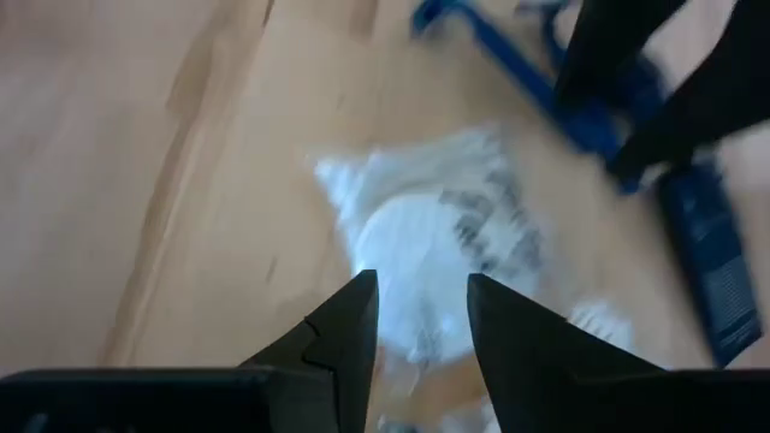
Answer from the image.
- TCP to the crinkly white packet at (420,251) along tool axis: 1.9 inches
